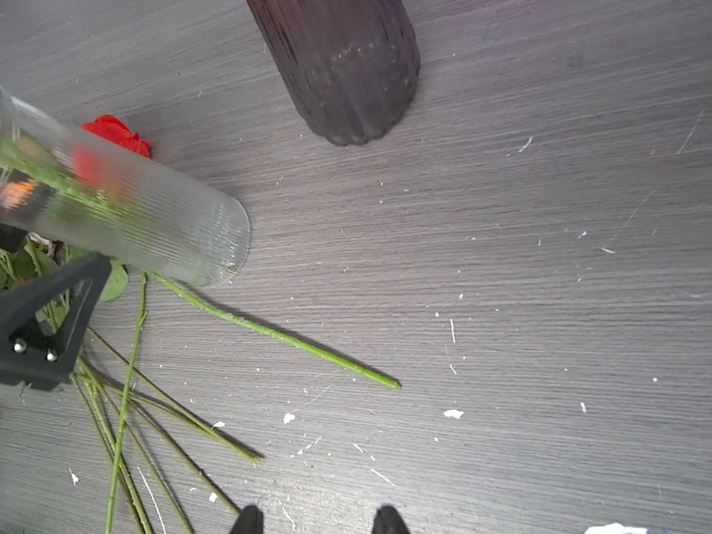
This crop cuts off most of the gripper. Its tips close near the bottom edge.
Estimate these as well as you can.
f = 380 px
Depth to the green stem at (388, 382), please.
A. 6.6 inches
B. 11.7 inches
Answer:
B. 11.7 inches
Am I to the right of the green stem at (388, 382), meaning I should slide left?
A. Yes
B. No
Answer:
B. No
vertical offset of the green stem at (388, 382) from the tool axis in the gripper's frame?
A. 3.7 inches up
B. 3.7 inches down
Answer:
B. 3.7 inches down
